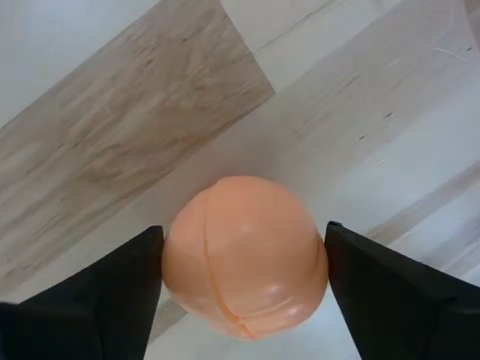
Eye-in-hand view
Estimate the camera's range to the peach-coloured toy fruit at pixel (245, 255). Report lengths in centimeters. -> 8.7 centimeters
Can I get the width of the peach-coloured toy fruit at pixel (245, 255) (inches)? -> 2.0 inches
